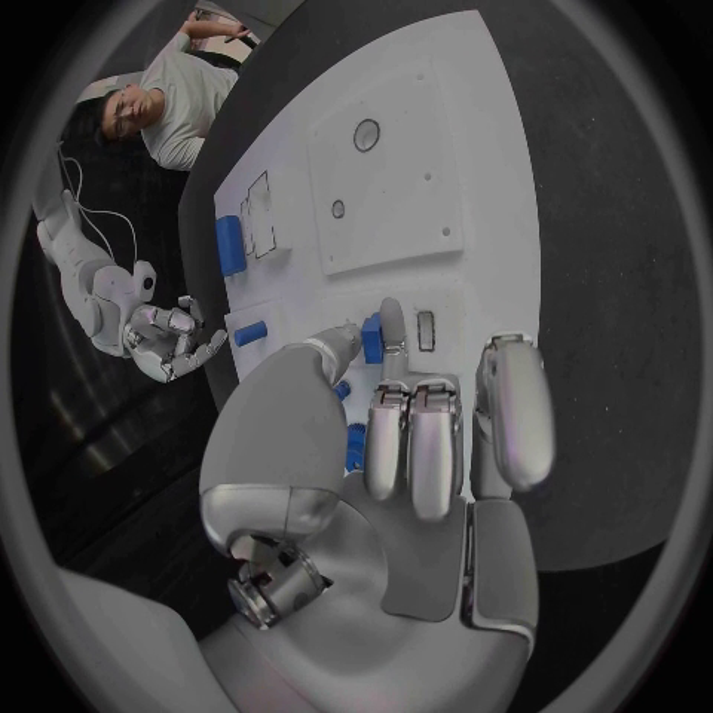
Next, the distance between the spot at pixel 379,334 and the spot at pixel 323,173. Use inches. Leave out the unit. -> 4.6
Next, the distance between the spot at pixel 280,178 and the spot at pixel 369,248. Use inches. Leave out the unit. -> 4.7
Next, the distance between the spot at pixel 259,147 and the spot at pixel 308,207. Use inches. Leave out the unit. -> 4.6
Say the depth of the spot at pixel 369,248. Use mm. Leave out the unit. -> 137
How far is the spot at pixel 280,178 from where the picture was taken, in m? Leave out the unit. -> 0.161
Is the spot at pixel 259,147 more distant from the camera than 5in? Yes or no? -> Yes.
